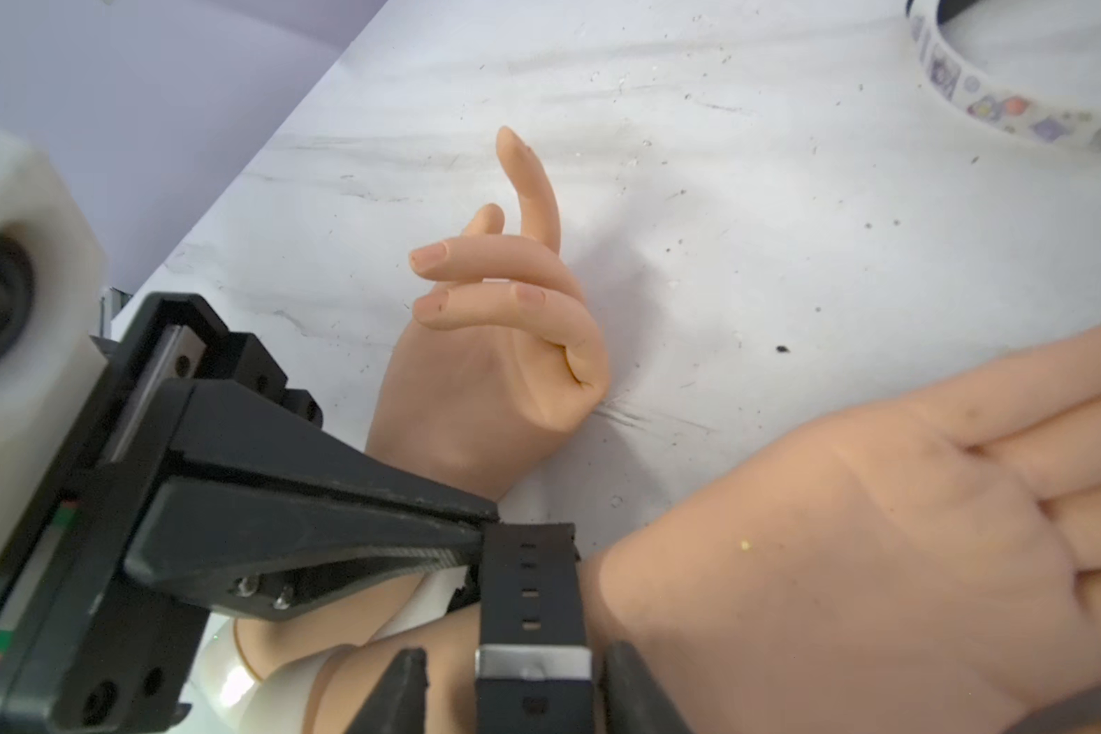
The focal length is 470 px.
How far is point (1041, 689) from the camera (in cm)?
9.6
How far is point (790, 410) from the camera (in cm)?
14.9
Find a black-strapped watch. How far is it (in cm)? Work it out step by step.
Position in the image: (534, 659)
Endpoints: (476, 678), (592, 678)
Span in pixels = 592 - 476 = 116 px
Physical span ≈ 2.1 cm
Depth = focal length * physical span / span in pixels = 470 * 2.1 / 116 = 8.5 cm
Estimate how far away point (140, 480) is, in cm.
10.6
